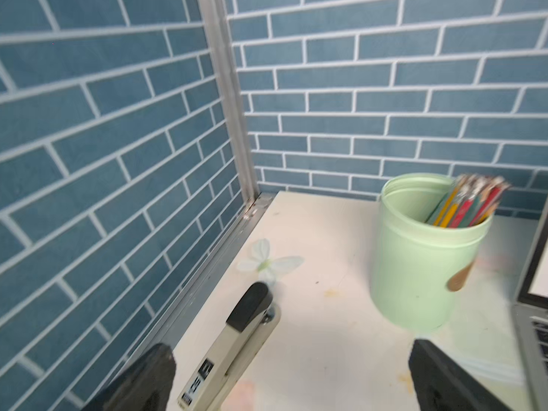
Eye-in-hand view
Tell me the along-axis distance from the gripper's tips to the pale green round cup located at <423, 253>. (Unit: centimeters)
14.4
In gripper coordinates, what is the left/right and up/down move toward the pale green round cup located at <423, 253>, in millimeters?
right 134; down 70
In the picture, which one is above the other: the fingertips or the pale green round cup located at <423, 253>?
the pale green round cup located at <423, 253>
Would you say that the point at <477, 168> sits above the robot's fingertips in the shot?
yes
